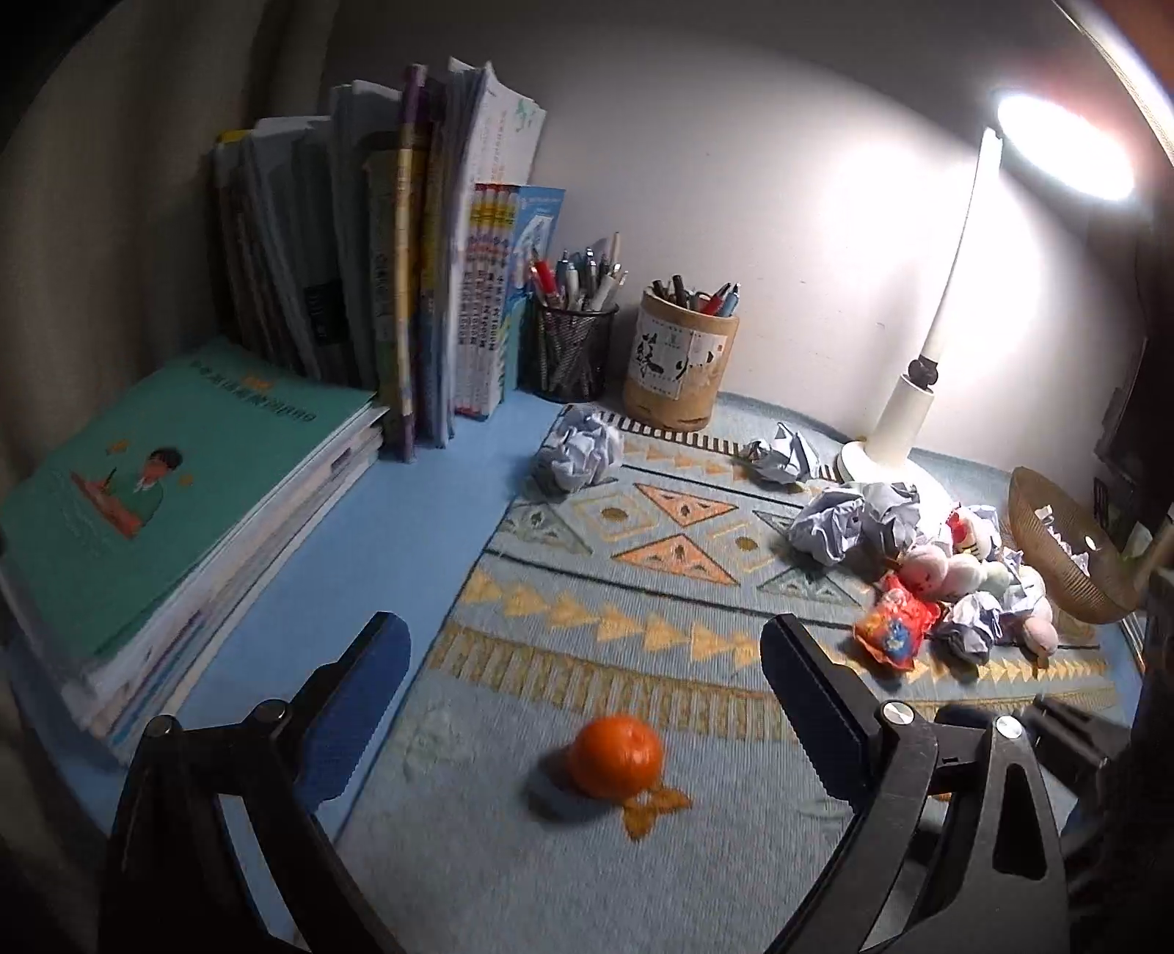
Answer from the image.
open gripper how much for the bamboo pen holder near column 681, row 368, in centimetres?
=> 8.9 centimetres
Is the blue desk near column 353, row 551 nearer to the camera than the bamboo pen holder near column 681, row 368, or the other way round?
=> The blue desk
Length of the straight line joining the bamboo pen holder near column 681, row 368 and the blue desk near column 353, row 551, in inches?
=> 12.1 inches
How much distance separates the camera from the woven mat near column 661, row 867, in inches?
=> 5.5 inches
